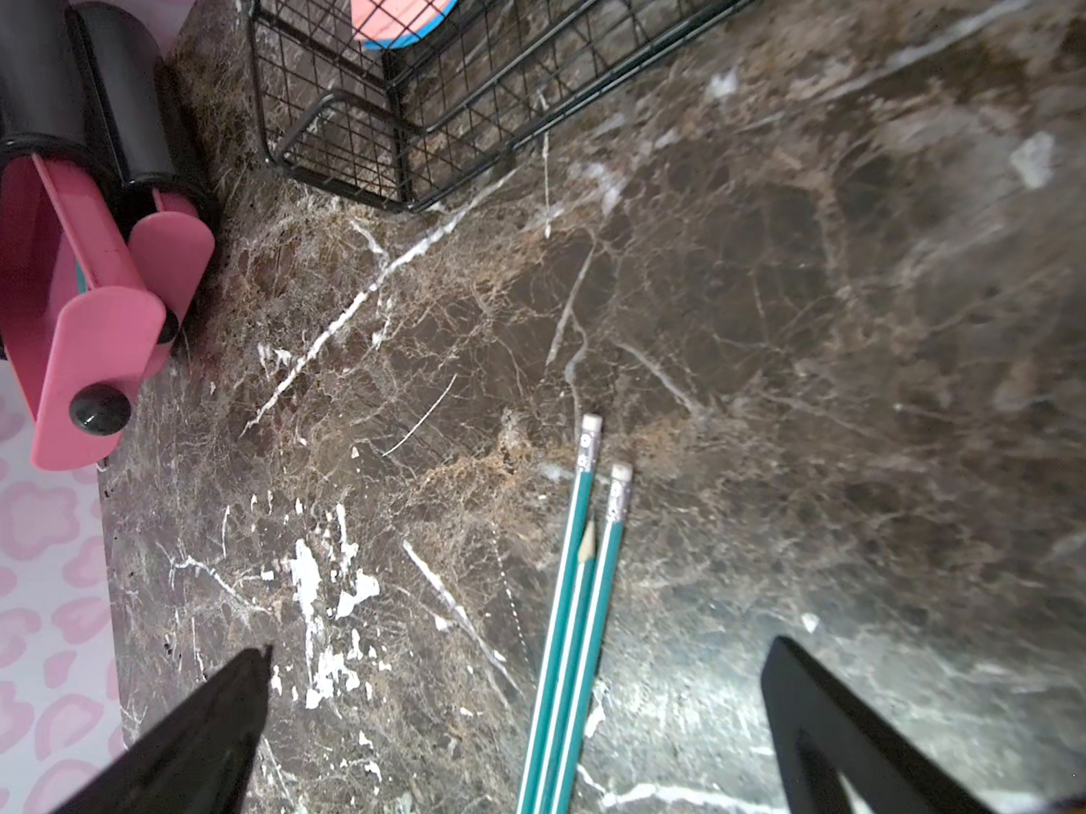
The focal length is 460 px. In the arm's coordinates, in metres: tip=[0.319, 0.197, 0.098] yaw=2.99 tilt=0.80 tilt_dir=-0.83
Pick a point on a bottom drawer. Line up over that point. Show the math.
Bottom drawer: pixel (172, 249)
Going straight down, the gripper lands at: (660, 571)
Error right in the picture: about -0.332 m
Error up in the picture: about 0.160 m
Picture right, in the arm's axes = (cos(yaw), sin(yaw)) = (cos(2.99), sin(2.99)) = (-0.989, 0.151)
Picture up, in the arm's axes = (-sin(yaw), cos(yaw)) = (-0.151, -0.989)
Move = error right * picture right + error up * picture up = -0.332 * (-0.989, 0.151) + 0.160 * (-0.151, -0.989) = (0.304, -0.208) m
Target = tip + move = (0.319, 0.197) + (0.304, -0.208) = (0.623, -0.011) m
Distance to move = sqrt(0.304^2 + (-0.208)^2) = 0.368 m
Lined up already (within 0.02 m)? 0.368 >= 0.02, so no
